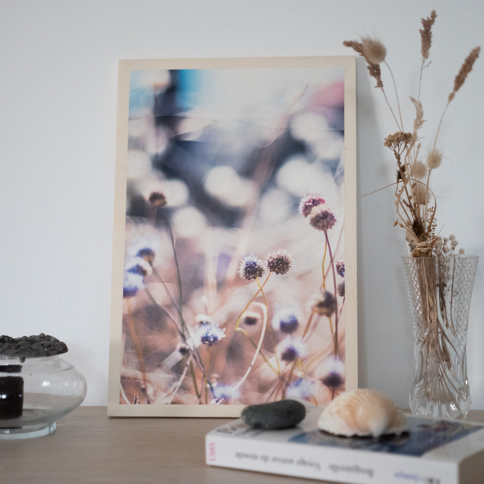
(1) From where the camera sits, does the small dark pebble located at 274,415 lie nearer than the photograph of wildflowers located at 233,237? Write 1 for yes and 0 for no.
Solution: 1
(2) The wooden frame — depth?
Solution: About 33 inches.
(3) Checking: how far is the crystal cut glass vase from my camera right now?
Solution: About 30 inches.
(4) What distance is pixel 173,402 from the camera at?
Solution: About 32 inches.
